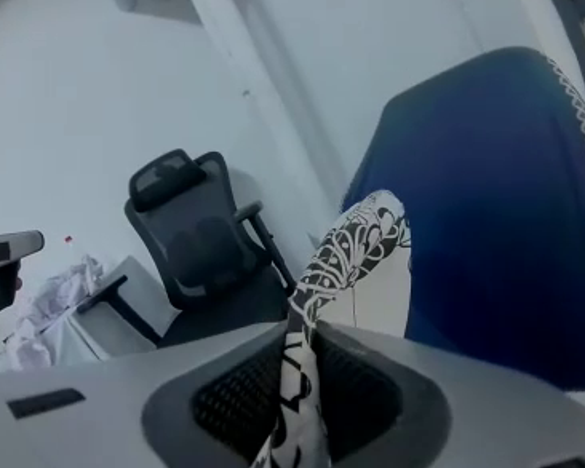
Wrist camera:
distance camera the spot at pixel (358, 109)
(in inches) 23.3
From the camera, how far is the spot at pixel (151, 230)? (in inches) 36.3
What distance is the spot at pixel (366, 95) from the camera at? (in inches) 20.8
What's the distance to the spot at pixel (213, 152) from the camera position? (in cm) 94.5
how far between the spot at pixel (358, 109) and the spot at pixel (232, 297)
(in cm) 78.0
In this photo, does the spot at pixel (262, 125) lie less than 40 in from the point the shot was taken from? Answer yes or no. yes
